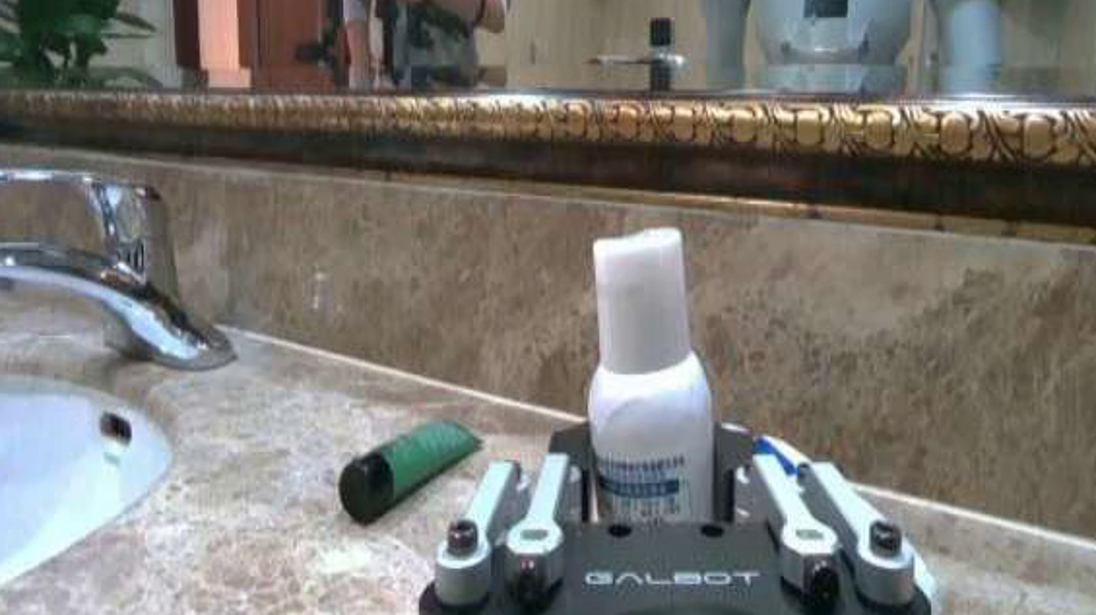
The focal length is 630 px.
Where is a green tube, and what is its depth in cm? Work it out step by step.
Position in the image: (390, 472)
Endpoints: (344, 504), (457, 425)
Span in the image = √((457 - 344)² + (504 - 425)²) = 138 px
Actual span ≈ 8.1 cm
Distance = focal length · actual span / span in the image = 630 · 8.1 / 138 = 37.0 cm
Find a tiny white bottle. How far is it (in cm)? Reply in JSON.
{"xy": [648, 400], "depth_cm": 19.2}
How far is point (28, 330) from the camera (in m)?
0.612
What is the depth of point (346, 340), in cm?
56.2
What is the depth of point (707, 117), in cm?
40.0
